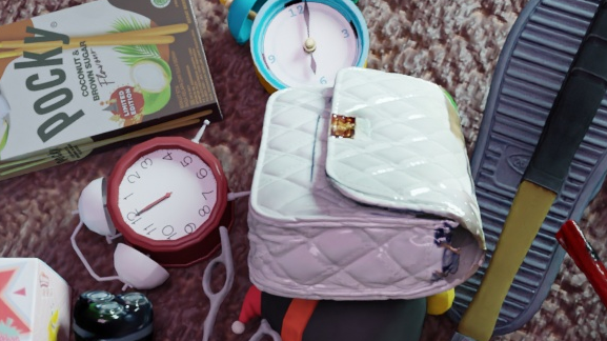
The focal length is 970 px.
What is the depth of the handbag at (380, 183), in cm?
60.1
